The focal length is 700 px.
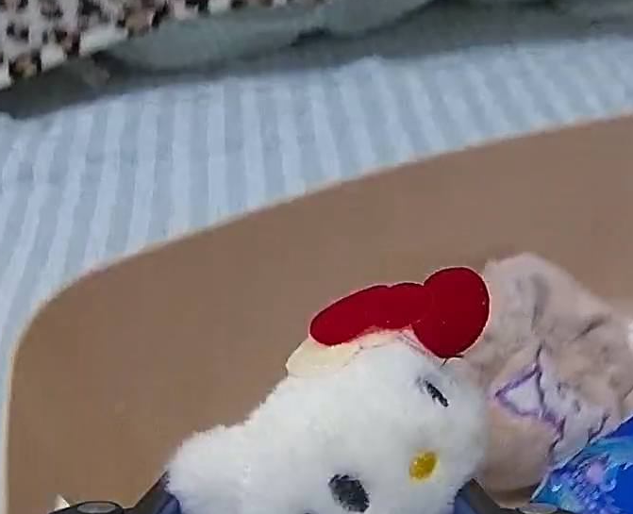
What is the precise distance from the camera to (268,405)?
0.13 metres

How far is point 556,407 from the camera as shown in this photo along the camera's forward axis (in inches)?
9.42

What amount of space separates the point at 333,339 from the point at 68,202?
33.1cm

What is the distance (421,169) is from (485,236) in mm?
45

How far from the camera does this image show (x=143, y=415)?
263mm

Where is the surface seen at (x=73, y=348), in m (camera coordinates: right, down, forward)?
(-0.082, 0.030, 0.226)

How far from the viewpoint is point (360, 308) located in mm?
151

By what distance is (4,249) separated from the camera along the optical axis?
402mm

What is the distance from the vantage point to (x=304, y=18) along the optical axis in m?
0.54

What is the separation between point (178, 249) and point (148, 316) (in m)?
0.03

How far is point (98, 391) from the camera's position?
0.786 ft

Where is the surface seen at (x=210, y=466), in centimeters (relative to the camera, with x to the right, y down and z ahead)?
(-1.9, 3.7, 12.2)

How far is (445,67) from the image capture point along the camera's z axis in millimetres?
536

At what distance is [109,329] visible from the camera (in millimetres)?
236

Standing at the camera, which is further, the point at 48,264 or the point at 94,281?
the point at 48,264

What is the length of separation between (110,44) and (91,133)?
0.08 m

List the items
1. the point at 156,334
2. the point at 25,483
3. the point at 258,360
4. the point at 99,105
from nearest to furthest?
the point at 25,483, the point at 156,334, the point at 258,360, the point at 99,105

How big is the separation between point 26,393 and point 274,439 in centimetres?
10.9

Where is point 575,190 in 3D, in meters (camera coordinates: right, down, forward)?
(0.110, -0.029, 0.286)

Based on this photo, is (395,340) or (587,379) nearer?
(395,340)

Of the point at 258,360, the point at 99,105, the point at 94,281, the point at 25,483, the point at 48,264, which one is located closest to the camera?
the point at 25,483

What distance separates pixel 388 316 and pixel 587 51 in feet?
1.61
